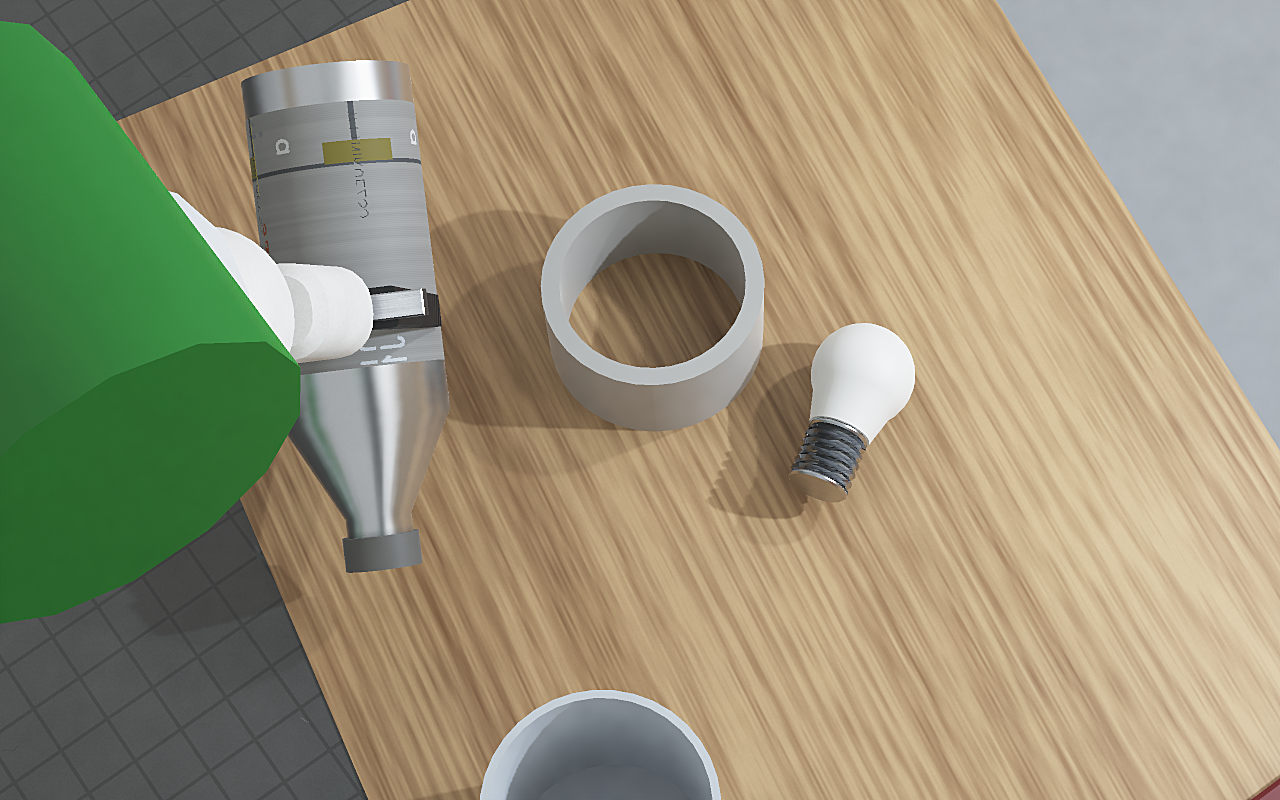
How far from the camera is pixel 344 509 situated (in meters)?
0.910

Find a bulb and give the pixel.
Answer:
(850,405)

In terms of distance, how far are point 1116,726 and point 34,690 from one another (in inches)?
17.04

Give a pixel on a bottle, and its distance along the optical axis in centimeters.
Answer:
[374, 228], 89.0 centimeters

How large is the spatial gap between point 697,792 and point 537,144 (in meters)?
0.309

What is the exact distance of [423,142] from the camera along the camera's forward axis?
1.042 m

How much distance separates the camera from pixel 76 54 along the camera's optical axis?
1.068 meters

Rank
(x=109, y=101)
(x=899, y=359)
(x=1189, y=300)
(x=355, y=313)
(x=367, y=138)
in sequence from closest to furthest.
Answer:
(x=355, y=313)
(x=367, y=138)
(x=899, y=359)
(x=109, y=101)
(x=1189, y=300)

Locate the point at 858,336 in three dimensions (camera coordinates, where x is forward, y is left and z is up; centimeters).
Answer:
(95.2, -8.8, 2.6)

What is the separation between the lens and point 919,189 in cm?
102.3

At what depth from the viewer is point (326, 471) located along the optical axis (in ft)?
2.961

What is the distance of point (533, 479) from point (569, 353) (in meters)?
0.062

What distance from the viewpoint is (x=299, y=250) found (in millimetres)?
889

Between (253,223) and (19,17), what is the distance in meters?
0.159

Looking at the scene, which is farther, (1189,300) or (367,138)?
(1189,300)

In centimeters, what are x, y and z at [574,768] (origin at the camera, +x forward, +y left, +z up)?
(91.6, 2.6, -14.4)

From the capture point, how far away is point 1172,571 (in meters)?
0.949

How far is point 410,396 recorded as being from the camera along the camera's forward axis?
894mm

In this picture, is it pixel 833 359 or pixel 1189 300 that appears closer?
pixel 833 359
